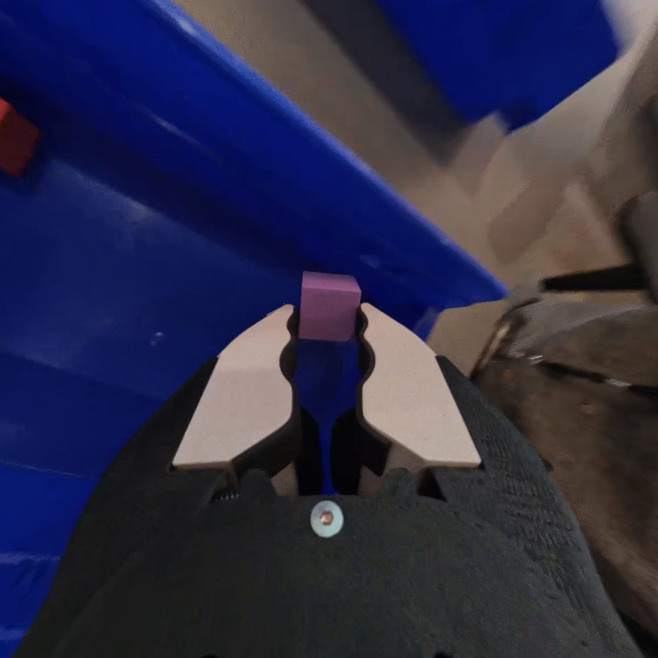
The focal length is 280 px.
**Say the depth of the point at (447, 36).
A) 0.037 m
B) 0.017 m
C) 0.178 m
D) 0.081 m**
C

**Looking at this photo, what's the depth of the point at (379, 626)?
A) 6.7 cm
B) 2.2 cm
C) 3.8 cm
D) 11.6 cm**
C

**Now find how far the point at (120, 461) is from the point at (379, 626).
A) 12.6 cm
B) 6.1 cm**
B

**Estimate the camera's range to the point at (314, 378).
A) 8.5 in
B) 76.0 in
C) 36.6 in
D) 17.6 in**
A

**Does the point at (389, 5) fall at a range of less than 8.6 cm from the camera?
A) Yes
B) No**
B

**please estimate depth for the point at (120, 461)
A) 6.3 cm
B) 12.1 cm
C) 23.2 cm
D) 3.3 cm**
A

